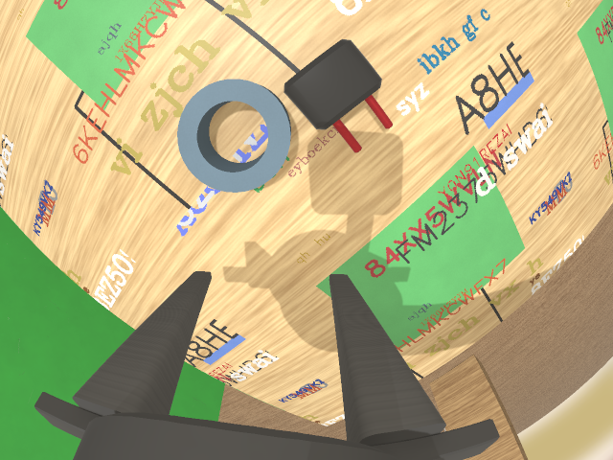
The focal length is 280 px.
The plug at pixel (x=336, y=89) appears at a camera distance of 11 cm.
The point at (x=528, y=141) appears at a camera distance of 14 cm.
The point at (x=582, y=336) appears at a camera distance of 135 cm.
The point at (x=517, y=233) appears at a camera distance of 16 cm.
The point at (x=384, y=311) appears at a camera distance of 19 cm.
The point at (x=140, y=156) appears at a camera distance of 13 cm.
